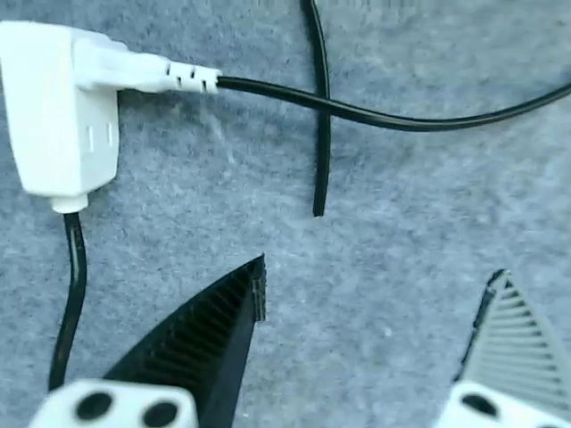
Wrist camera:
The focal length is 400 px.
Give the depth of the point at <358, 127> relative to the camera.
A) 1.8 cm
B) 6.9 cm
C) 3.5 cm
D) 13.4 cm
D
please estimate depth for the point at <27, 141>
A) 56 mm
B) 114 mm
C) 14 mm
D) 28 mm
B
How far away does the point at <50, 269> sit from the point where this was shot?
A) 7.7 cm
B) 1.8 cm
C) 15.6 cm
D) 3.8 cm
C
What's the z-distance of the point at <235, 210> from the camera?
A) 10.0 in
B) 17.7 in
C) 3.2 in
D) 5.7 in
D
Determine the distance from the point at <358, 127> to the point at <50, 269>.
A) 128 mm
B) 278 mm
A
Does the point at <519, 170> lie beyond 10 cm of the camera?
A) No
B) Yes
B
